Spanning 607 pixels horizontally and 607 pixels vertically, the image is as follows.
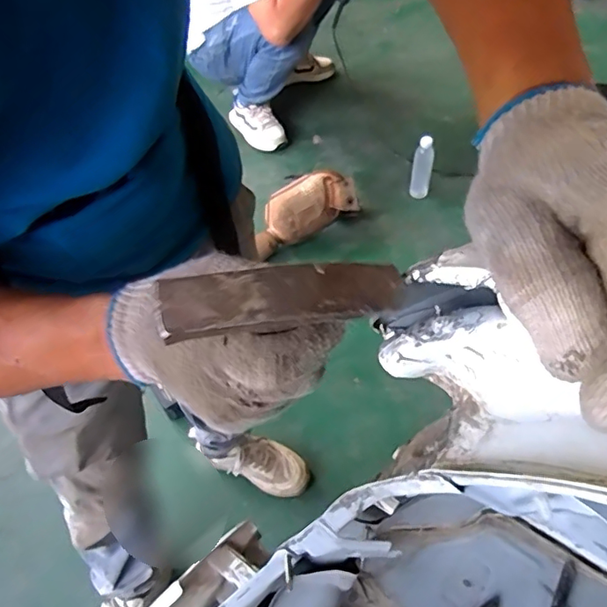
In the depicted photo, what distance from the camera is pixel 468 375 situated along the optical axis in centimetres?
22.9

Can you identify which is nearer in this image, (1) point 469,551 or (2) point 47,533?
(1) point 469,551

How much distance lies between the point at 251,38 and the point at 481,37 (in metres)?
1.484

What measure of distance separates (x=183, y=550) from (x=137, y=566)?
0.128 m

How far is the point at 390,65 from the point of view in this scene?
7.199 ft

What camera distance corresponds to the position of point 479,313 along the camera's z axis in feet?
0.723

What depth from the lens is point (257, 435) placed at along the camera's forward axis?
3.798ft

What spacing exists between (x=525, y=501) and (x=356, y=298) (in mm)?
166

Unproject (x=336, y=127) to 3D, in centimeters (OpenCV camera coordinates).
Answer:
(12.5, -66.3, 195.5)

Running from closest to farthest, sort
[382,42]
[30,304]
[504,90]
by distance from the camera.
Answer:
[504,90] < [30,304] < [382,42]

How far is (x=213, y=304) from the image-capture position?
0.624 ft

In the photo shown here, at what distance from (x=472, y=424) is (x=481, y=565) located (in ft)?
1.631

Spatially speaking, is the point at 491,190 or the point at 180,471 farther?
the point at 180,471

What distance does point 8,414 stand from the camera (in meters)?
0.566

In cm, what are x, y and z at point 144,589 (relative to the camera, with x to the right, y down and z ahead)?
(-28.8, 51.9, 93.9)

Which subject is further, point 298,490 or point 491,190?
point 298,490

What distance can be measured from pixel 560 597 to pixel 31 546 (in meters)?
1.069

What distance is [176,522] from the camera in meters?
1.061

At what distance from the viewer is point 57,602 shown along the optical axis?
107.3 centimetres

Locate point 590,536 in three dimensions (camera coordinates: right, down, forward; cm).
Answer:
(33.5, 27.1, 60.3)

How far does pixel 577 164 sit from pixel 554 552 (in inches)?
23.53

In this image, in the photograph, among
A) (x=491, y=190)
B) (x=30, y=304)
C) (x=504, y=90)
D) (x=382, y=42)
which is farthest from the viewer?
(x=382, y=42)

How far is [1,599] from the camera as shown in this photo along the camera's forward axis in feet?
3.415
